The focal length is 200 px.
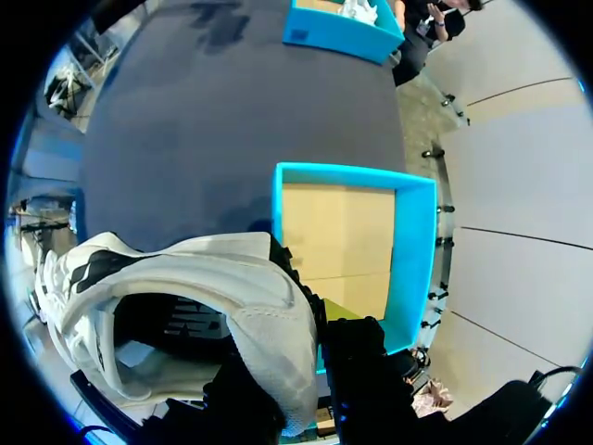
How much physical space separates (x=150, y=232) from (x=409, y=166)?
5.329ft

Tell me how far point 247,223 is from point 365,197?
0.264 meters

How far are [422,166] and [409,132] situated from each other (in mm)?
312

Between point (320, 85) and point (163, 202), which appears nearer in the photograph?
point (163, 202)

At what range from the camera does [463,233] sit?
1.285m

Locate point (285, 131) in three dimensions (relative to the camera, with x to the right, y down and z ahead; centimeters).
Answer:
(-5.1, -20.8, 38.2)

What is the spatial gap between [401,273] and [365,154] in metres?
0.297

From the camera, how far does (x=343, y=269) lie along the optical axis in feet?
1.435

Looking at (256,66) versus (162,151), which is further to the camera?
(256,66)

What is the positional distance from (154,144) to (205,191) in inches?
7.47

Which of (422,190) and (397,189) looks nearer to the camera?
(422,190)

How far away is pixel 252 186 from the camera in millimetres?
379

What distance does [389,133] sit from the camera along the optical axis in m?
0.440

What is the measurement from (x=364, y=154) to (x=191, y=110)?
423mm

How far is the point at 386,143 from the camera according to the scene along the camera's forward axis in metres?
0.440

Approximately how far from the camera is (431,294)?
1533 millimetres

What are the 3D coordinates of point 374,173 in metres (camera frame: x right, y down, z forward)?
(0.102, -0.085, 0.287)

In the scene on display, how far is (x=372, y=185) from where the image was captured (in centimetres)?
40.9

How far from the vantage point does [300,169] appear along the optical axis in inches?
10.42

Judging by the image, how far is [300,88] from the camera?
1.238 ft

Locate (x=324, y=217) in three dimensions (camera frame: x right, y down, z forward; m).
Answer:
(0.032, -0.022, 0.415)
